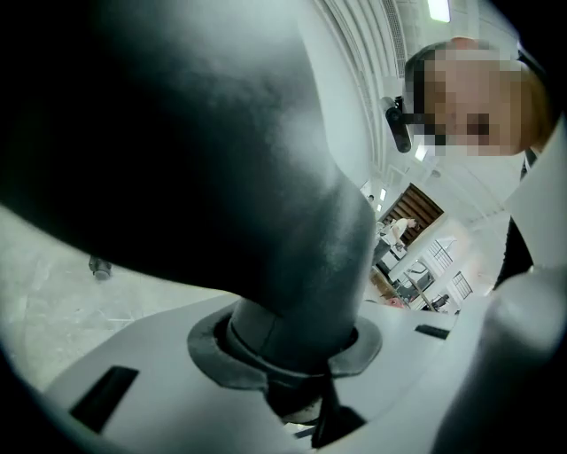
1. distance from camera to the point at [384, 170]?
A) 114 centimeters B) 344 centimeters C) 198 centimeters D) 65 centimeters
B
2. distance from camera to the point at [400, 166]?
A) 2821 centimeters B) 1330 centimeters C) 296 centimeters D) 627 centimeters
C
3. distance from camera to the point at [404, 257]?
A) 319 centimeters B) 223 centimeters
A
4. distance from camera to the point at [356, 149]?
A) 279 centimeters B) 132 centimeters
A
